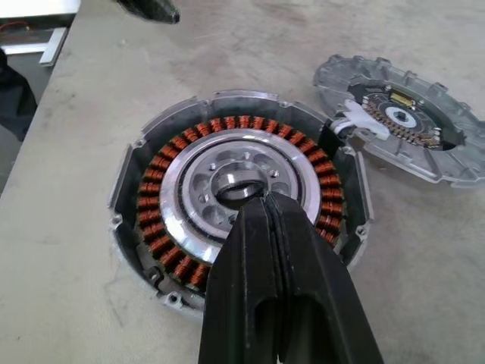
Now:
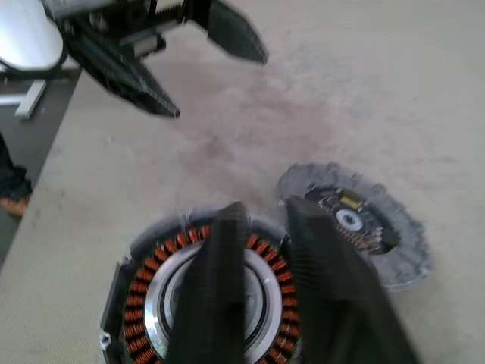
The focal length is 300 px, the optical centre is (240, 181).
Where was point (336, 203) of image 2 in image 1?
[384, 100]
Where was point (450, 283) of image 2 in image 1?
out of view
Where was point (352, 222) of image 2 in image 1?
[404, 119]
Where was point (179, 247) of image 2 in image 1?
[199, 136]
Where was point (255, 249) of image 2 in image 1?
[288, 138]
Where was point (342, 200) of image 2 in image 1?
[393, 97]
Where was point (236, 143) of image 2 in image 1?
[266, 44]
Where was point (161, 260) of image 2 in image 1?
[179, 148]
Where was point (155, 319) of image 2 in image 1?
[172, 203]
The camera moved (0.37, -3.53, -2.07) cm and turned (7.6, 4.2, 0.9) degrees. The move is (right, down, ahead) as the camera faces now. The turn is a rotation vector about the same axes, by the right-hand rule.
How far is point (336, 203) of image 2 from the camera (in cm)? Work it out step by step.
In image 1: (384, 100)
Lens distortion: small
Corrected for the turn = (384, 100) rotated by (-7.6, -4.2, -0.9) degrees = (354, 141)
Parallax in y = 141 - 203 = -62 px
Pixels from centre = 141 - 181 = -40 px
Depth = (focal length * move down - pixels from centre * move ahead) / parallax = (300 * (-3.53) - (-40) * (-2.07)) / (-62) = (-1059 - 82.8) / (-62) = -1141.8 / (-62) = 18.4 cm
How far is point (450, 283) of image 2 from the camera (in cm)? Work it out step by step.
In image 1: out of view, so can't triangulate
Depth ≈ 15.6 cm
